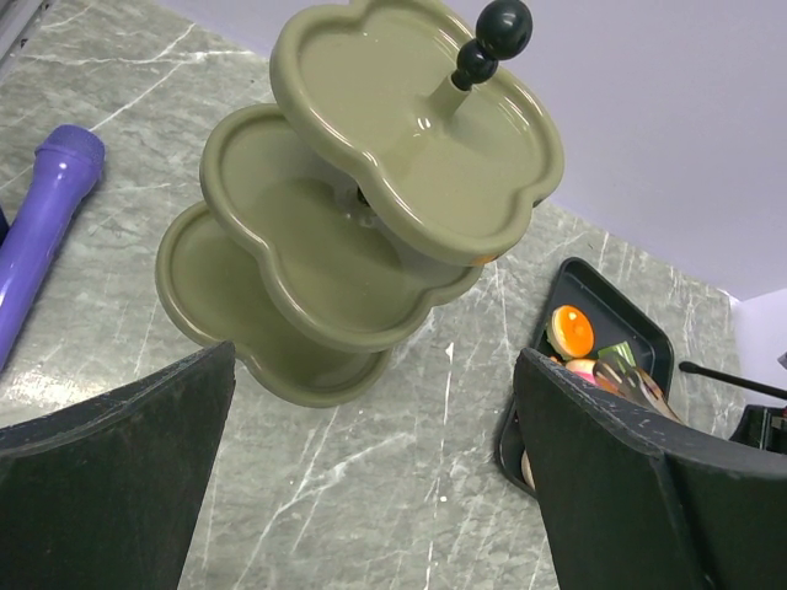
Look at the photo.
### from the fingertips to the purple handle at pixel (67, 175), what's the x, y, z offset in centimetres? axes are x right, y down, z forward.
(-26.4, -12.0, 24.6)

